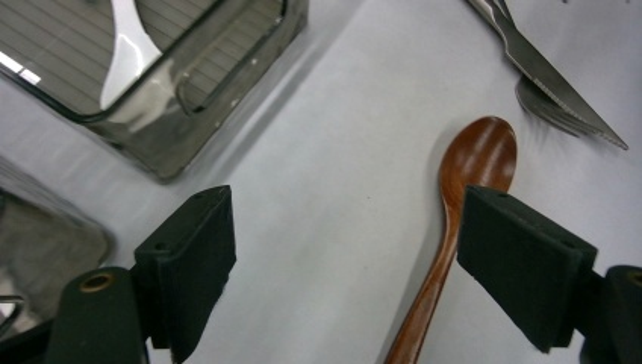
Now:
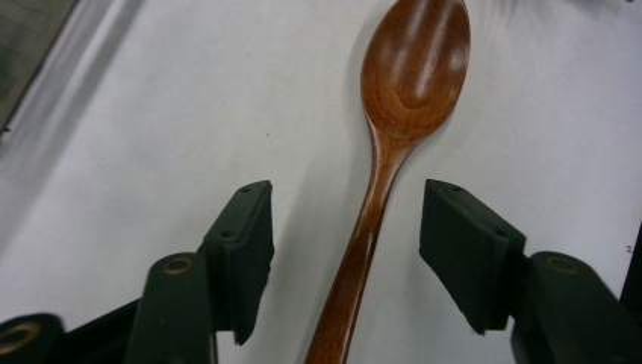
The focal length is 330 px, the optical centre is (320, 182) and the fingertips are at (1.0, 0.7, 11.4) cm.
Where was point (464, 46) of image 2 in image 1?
[512, 161]
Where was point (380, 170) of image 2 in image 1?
[449, 236]
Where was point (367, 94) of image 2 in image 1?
[443, 182]
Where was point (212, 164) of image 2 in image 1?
[327, 211]
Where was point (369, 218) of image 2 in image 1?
[439, 268]
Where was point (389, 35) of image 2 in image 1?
[463, 146]
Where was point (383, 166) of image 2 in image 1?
[451, 233]
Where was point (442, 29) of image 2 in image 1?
[499, 149]
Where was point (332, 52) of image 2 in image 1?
[417, 148]
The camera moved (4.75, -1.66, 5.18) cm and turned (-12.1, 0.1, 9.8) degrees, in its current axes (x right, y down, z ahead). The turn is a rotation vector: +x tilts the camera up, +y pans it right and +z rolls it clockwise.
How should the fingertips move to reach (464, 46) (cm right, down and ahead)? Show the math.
Match in image 1: (512, 161)
Lens distortion: small
Without the rotation = (512, 161) rotated by (12.1, -0.1, -9.8) degrees = (508, 55)
Parallax in x = 508 - 464 = 44 px
Pixels from centre = 508 - 320 = 188 px
Depth = (focal length * move right - pixels from centre * move ahead) / parallax = (330 * 4.75 - 188 * 5.18) / 44 = (1567.5 - 973.84) / 44 = 593.66 / 44 = 13.5 cm
Right of the camera = (x - centre x) * depth / focal length = (464 - 320) * 13.5 / 330 = 5.9 cm
Down from the camera = (y - centre y) * depth / focal length = (46 - 182) * 13.5 / 330 = -5.6 cm
From the fingertips = (right, down, depth) - fingertips = (5.9, -5.6, 13.5) - (1.0, 0.7, 11.4) = (4.9, -6.3, 2.1) cm
Between the fingers? no
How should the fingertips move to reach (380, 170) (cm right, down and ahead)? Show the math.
Match in image 1: (449, 236)
Lens distortion: small
Without the rotation = (449, 236) rotated by (12.1, -0.1, -9.8) degrees = (449, 144)
Parallax in x = 449 - 380 = 69 px
Pixels from centre = 449 - 320 = 129 px
Depth = (focal length * move right - pixels from centre * move ahead) / parallax = (330 * 4.75 - 129 * 5.18) / 69 = (1567.5 - 668.22) / 69 = 899.28 / 69 = 13.0 cm
Right of the camera = (x - centre x) * depth / focal length = (380 - 320) * 13.0 / 330 = 2.4 cm
Down from the camera = (y - centre y) * depth / focal length = (170 - 182) * 13.0 / 330 = -0.5 cm
From the fingertips = (right, down, depth) - fingertips = (2.4, -0.5, 13.0) - (1.0, 0.7, 11.4) = (1.4, -1.2, 1.6) cm
Between the fingers? no
